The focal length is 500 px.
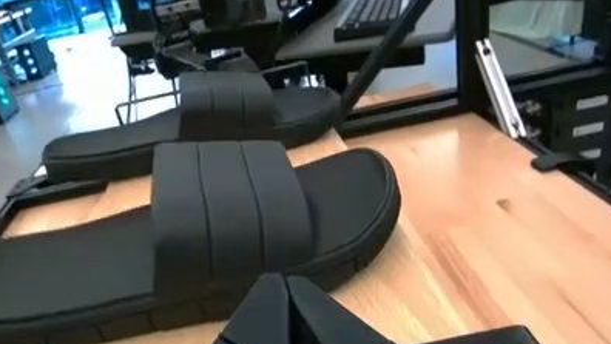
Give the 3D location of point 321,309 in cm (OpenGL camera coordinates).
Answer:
(0.3, -2.4, -8.7)

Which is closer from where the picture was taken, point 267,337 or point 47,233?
point 267,337

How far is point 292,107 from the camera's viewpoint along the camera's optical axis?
16.40 inches

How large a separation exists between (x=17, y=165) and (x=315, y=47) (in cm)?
307.2

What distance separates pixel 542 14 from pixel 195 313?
13.527 feet

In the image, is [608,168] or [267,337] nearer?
[267,337]

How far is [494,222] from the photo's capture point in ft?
1.73

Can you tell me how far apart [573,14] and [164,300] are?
4007 mm

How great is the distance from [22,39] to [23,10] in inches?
10.64

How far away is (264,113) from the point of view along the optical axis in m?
0.39

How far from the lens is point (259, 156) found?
264mm

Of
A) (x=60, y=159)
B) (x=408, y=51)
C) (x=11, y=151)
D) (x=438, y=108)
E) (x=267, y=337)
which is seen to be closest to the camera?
(x=267, y=337)

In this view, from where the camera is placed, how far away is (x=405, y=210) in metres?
0.57

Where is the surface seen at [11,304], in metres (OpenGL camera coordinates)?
(-0.140, -0.063, -0.218)

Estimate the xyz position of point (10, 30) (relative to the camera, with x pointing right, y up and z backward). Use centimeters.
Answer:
(-282.0, 136.4, -451.6)

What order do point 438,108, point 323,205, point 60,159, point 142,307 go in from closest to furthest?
point 142,307
point 323,205
point 60,159
point 438,108

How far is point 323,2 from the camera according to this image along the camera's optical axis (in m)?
1.31

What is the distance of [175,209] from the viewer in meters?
0.22

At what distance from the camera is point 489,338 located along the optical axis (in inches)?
6.45

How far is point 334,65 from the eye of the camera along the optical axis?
103.3cm

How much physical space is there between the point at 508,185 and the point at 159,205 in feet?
1.54

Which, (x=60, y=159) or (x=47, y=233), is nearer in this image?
(x=47, y=233)

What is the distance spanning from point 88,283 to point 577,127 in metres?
0.79
